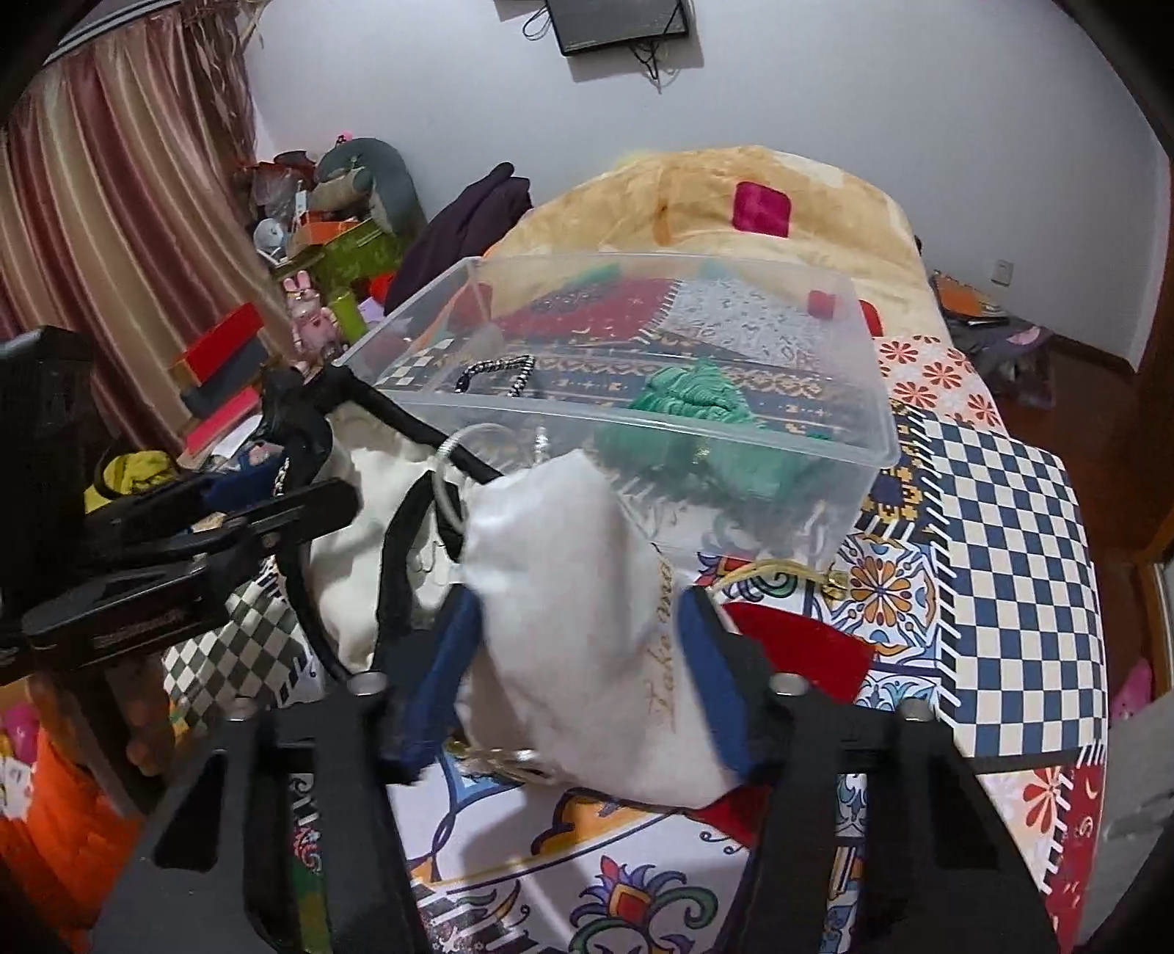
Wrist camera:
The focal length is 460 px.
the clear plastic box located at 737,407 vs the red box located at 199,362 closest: clear plastic box
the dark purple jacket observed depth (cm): 77.7
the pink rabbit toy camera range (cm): 99.2
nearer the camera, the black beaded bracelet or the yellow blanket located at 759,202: black beaded bracelet
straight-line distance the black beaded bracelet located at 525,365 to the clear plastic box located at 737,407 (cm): 16.3
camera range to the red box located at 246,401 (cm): 81.0
